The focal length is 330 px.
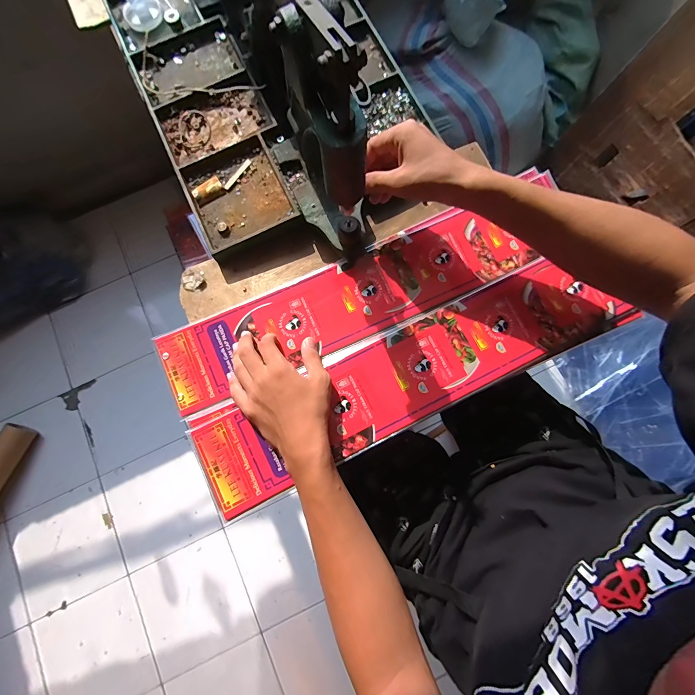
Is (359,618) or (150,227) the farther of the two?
(150,227)

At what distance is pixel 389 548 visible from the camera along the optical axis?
477 millimetres

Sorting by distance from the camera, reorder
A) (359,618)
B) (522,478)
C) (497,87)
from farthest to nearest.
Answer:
(497,87) > (522,478) > (359,618)

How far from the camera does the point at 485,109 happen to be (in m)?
1.015

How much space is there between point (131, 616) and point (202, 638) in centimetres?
24.3

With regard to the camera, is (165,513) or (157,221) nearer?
(165,513)

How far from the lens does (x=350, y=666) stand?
1.024ft

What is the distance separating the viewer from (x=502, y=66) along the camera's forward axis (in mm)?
1000

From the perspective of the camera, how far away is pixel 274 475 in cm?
38.8

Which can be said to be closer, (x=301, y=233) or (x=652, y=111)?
(x=301, y=233)

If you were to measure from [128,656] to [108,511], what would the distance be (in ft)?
1.464

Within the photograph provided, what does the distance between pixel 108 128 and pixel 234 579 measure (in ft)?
5.134

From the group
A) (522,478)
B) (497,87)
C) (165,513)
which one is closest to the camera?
(522,478)

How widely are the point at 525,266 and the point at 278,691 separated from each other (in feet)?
4.458

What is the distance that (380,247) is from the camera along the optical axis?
0.458 m

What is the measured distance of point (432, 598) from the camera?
0.442 metres

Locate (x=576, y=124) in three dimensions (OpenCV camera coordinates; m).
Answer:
(0.780, -0.758, 1.136)

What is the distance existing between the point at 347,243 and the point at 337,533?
13.17 inches

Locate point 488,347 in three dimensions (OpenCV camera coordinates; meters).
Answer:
(0.175, 0.000, 0.416)

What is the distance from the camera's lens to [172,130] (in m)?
0.497

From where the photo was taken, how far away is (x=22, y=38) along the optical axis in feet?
3.106

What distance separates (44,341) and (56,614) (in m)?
0.998

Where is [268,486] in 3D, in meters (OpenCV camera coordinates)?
(-0.091, 0.160, 0.385)
